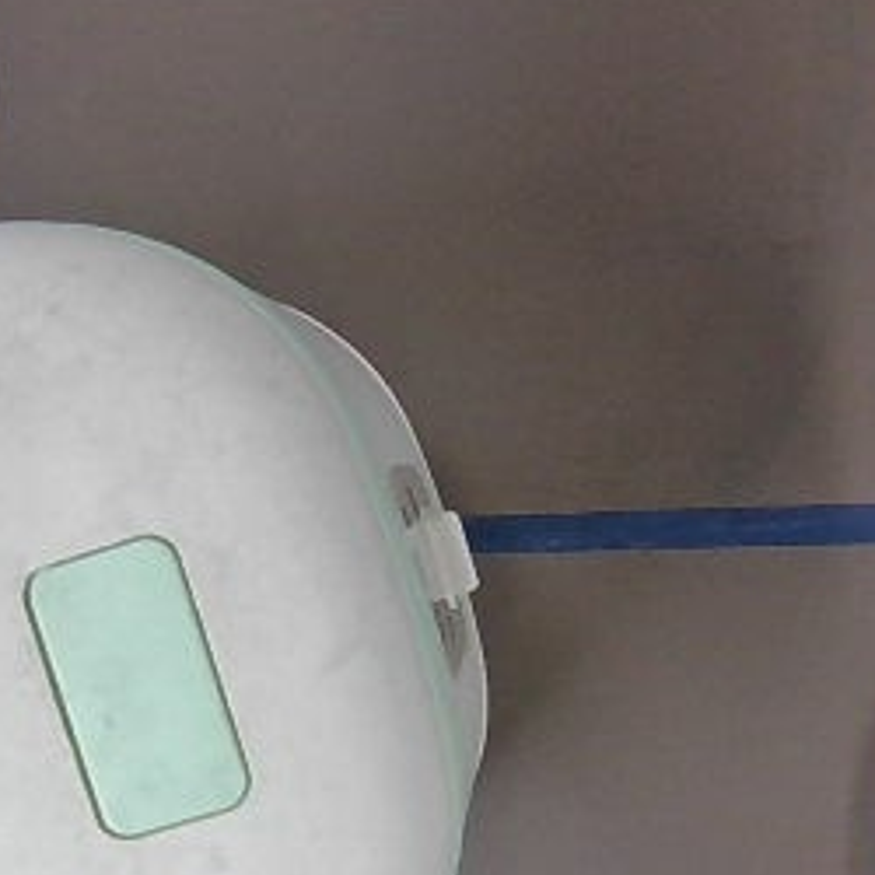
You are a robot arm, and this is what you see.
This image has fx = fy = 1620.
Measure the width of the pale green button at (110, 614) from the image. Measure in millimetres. 25 millimeters
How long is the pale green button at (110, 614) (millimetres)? 44 millimeters
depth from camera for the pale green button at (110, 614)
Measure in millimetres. 252 millimeters
